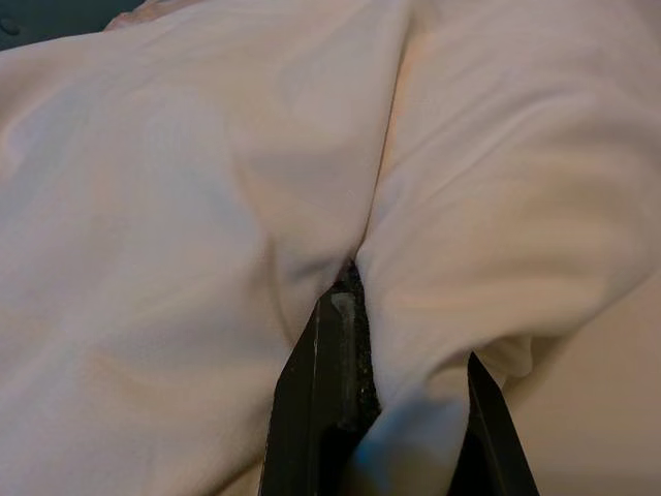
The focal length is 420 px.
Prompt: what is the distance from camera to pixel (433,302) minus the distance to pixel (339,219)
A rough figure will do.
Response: Approximately -0.03 meters.

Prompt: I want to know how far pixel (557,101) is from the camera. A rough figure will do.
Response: 0.10 meters or so.

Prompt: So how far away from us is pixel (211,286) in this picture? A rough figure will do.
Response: The camera is 0.08 meters from pixel (211,286).

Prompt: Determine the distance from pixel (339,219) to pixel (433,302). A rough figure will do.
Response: The distance is about 0.04 meters.

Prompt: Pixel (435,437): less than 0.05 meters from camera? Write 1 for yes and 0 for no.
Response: 0

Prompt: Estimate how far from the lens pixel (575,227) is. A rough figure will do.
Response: Depth: 0.08 meters.

